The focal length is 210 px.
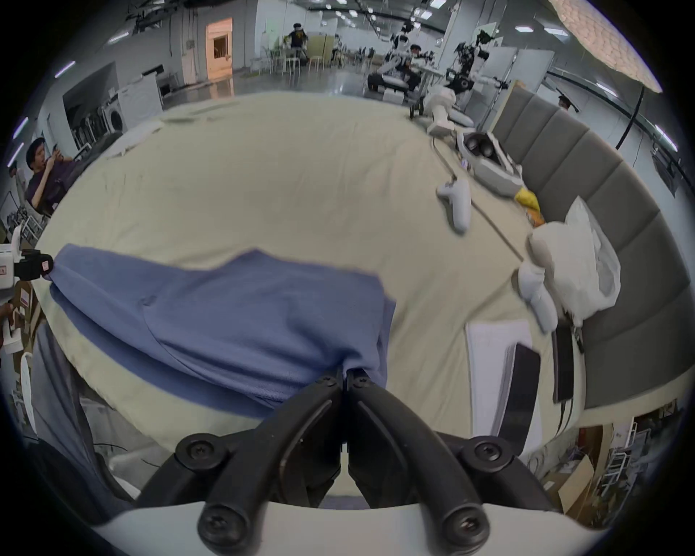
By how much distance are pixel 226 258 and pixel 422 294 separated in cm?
24.5

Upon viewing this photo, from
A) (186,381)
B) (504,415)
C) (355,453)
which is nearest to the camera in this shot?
(355,453)

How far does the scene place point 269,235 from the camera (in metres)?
0.25

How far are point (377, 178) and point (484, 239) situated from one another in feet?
0.73

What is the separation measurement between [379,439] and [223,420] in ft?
0.55

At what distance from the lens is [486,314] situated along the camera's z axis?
23.9 centimetres

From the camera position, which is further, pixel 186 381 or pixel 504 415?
pixel 504 415

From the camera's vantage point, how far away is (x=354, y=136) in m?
0.42

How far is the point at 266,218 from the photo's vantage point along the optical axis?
261mm

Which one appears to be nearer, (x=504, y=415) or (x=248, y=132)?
(x=504, y=415)

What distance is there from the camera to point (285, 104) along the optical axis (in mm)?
518

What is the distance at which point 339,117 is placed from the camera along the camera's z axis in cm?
48.1

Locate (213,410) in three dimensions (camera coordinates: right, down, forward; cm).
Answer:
(-12.6, 12.4, 14.0)

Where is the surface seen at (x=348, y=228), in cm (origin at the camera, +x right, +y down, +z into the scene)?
(0.0, -6.7, 27.1)

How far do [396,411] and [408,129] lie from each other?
0.70m

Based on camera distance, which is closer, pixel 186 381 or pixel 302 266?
pixel 186 381

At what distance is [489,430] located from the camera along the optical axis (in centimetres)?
16.1

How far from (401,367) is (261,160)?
1.333 ft

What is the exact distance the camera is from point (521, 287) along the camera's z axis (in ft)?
0.86

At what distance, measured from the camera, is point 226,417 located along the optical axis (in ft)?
0.46

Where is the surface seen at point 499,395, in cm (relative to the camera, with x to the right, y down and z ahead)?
(19.1, 14.7, 18.4)

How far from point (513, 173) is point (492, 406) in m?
0.51

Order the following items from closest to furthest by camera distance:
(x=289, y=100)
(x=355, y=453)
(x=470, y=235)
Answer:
(x=355, y=453) < (x=470, y=235) < (x=289, y=100)
